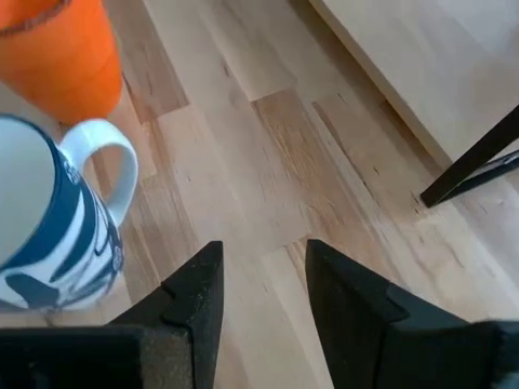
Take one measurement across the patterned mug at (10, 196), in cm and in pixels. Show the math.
True size: about 8.5 cm
Edge pixels: (10, 116), (10, 310)
Apparent size = 310 - 116 = 194 px
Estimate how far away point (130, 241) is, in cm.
24.0
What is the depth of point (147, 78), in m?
0.301
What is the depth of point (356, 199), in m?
0.242
